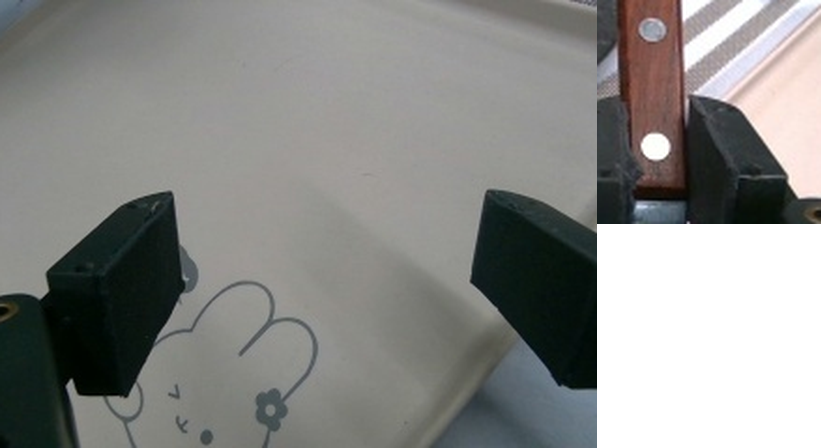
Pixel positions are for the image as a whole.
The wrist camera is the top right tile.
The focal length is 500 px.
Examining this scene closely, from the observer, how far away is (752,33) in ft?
1.006

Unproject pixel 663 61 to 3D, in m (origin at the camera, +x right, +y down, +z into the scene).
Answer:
(-0.009, -0.010, 0.100)

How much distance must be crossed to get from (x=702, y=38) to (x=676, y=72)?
0.188 m

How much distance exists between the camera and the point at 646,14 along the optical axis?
0.334ft

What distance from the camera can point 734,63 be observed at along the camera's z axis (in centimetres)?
28.8

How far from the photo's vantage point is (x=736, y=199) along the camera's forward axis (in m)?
0.076

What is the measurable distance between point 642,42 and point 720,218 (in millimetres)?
40

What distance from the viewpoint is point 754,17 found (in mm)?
315

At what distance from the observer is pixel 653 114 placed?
97 millimetres

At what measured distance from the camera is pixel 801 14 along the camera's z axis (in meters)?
0.336

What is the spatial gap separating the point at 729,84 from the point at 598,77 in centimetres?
7.5

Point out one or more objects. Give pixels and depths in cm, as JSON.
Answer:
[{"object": "knife", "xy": [646, 31], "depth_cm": 10.1}]

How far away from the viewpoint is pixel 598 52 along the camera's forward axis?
218mm

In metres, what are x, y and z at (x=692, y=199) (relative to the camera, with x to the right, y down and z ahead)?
(-0.003, 0.016, 0.093)

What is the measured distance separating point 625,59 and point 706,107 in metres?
0.019
